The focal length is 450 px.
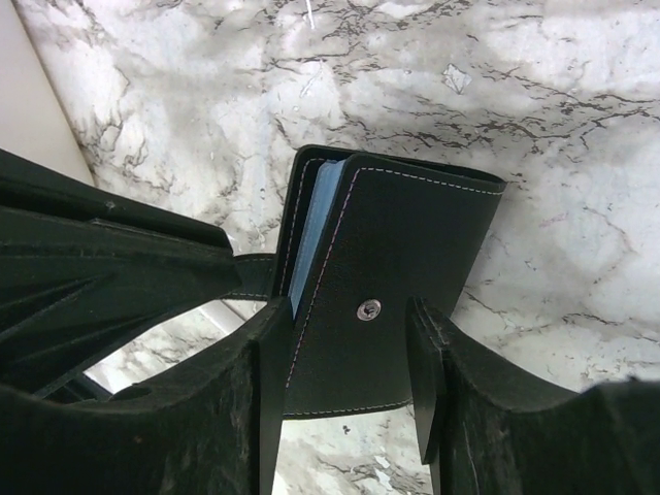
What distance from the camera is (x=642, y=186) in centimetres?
14.0

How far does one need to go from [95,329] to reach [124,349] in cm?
24.7

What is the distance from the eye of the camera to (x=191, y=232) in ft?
0.455

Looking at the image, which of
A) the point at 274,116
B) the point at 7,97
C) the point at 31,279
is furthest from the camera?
the point at 7,97

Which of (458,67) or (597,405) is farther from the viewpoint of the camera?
(458,67)

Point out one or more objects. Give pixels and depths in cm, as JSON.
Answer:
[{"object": "card holder", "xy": [395, 278], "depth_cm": 15.3}]

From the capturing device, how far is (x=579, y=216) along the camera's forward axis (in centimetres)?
15.4

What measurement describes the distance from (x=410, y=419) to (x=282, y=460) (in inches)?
4.15

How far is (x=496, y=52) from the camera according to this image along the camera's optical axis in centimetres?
15.8

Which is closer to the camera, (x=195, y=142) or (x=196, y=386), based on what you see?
(x=196, y=386)

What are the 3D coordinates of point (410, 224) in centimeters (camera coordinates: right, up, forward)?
(2.7, 0.8, 14.4)

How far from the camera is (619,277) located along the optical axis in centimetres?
15.0

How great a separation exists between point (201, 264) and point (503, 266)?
11.4cm

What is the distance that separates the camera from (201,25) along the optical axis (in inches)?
9.37

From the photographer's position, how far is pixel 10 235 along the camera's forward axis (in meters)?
0.105

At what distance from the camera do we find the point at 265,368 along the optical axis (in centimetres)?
10.6

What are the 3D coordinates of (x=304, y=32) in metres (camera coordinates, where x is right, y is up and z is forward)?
(-0.011, 0.097, 0.203)
